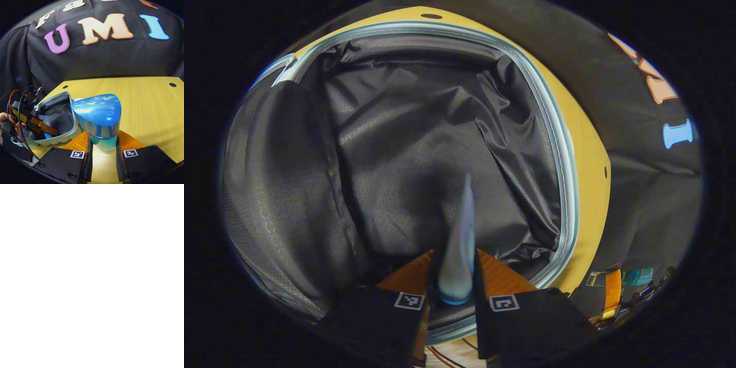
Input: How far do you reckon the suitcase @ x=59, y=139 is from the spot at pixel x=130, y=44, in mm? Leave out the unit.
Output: 705
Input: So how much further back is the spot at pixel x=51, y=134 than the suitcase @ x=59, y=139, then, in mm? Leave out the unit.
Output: 38
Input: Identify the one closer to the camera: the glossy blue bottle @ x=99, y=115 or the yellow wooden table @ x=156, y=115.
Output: glossy blue bottle
